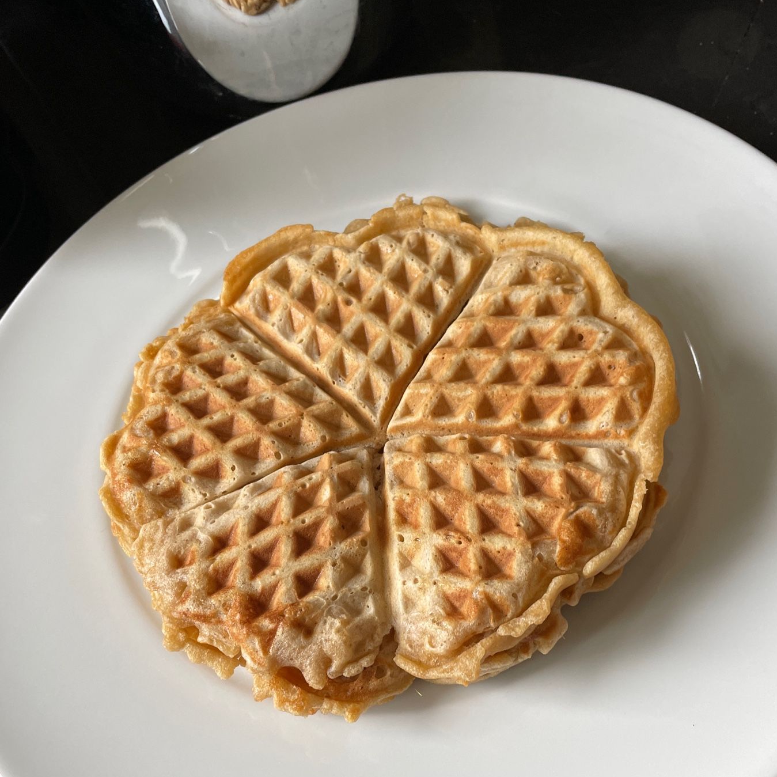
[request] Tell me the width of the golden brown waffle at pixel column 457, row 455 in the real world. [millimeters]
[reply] 168
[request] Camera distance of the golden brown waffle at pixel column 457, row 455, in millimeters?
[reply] 344
